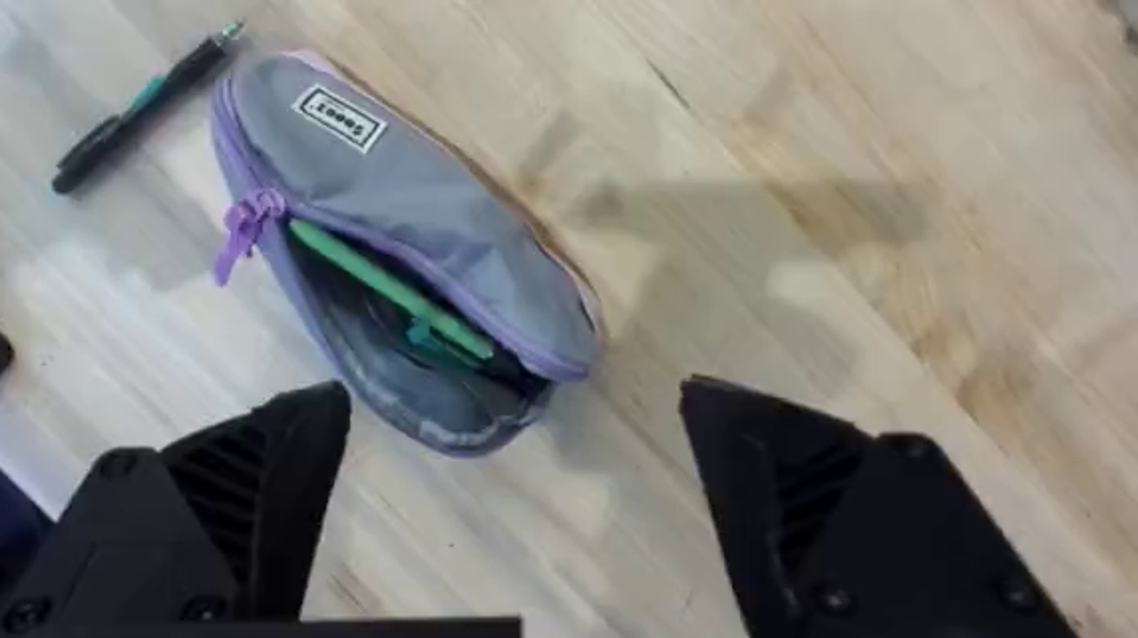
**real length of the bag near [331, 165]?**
It's about 8 inches long.

